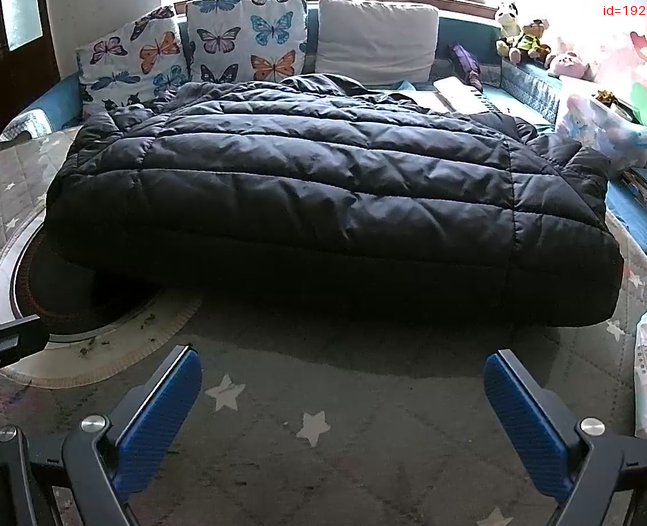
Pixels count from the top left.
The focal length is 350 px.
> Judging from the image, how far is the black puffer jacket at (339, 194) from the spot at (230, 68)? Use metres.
around 1.612 metres
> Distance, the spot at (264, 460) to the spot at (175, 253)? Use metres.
around 0.140 metres
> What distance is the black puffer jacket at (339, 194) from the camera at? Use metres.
around 0.205 metres
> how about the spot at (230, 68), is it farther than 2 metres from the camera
no
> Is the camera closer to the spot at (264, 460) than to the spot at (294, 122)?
yes
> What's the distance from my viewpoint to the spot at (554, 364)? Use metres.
around 0.217 metres
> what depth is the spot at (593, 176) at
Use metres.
around 0.214 metres
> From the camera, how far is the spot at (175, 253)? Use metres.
around 0.219 metres
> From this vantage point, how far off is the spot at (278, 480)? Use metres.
around 0.168 metres
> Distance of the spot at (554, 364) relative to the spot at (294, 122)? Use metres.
around 0.269 metres
